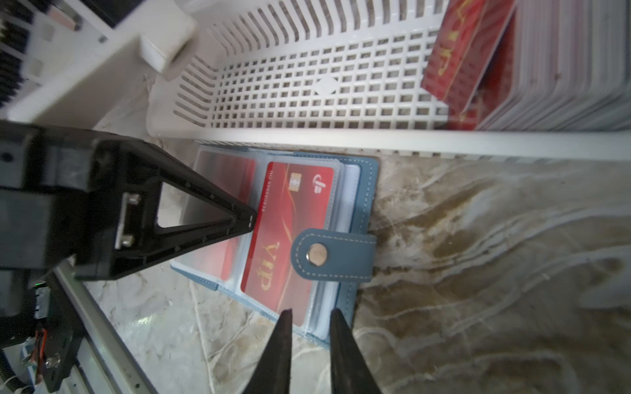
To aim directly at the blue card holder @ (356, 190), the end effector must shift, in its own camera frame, up.
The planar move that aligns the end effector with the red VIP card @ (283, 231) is 1.6 centimetres to the left and 0.5 centimetres up.
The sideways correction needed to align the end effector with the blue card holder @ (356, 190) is 2.8 centimetres to the right.
